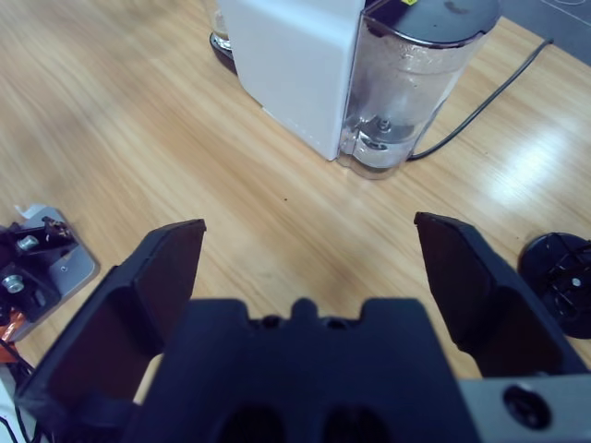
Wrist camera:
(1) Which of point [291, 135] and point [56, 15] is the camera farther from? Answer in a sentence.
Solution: Point [56, 15] lies farther out.
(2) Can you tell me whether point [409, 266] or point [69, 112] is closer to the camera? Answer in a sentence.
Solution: It's point [409, 266].
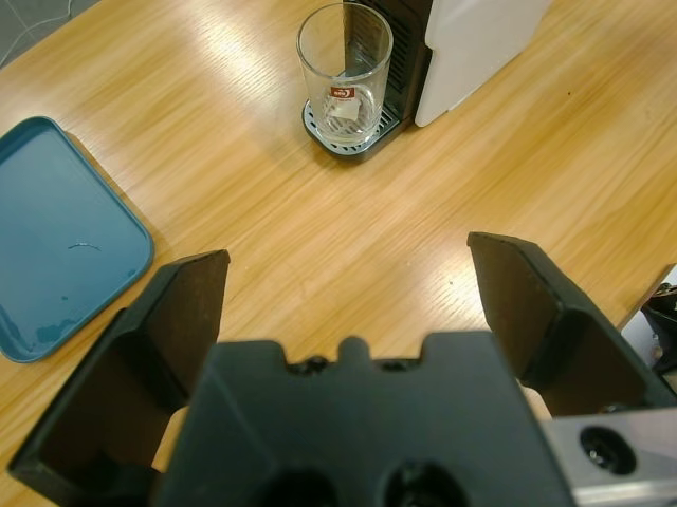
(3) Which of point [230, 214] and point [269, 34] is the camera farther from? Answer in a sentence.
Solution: Point [269, 34] lies farther out.
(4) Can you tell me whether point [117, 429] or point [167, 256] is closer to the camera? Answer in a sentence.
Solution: It's point [117, 429].
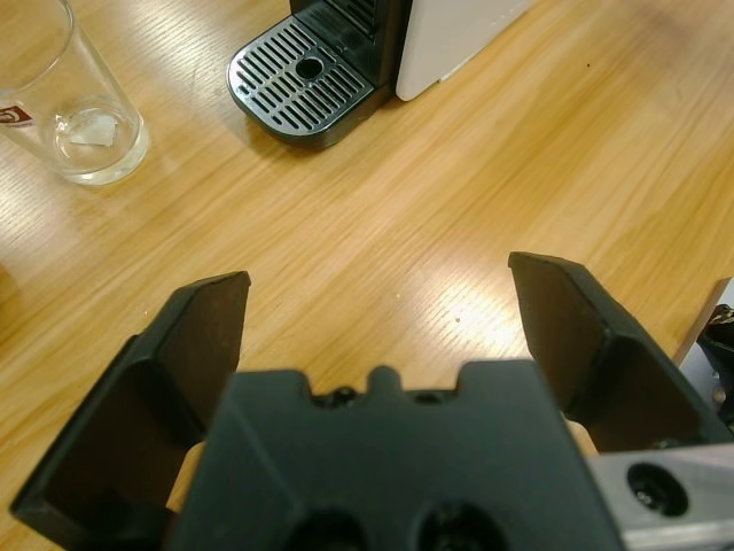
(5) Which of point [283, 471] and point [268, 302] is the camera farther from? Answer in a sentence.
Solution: Point [268, 302] lies farther out.
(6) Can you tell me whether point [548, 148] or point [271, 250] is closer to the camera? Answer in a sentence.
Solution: It's point [271, 250].
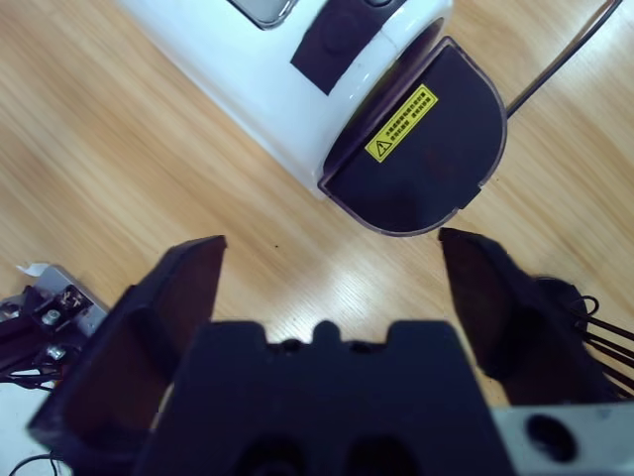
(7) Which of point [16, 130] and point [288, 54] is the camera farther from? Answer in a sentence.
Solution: Point [16, 130] lies farther out.
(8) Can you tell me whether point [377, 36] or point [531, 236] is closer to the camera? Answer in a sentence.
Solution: It's point [377, 36].
